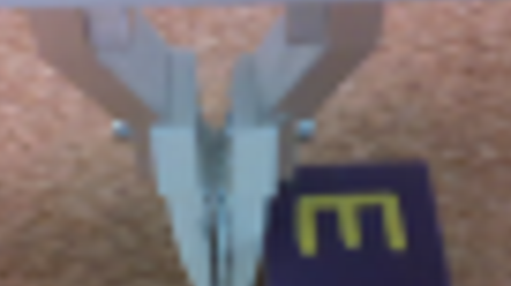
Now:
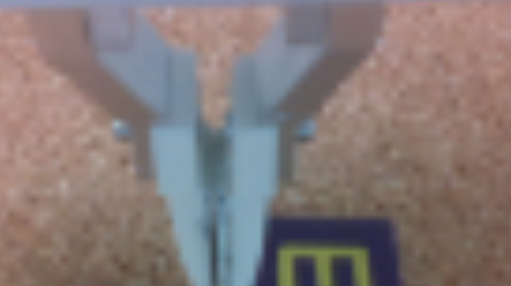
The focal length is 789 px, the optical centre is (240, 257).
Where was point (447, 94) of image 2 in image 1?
out of view
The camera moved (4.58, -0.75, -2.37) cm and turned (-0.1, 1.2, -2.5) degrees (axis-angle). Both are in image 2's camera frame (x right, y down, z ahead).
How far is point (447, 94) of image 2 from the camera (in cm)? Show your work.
In image 1: out of view, so can't triangulate
Depth by eye ≈ 26.0 cm
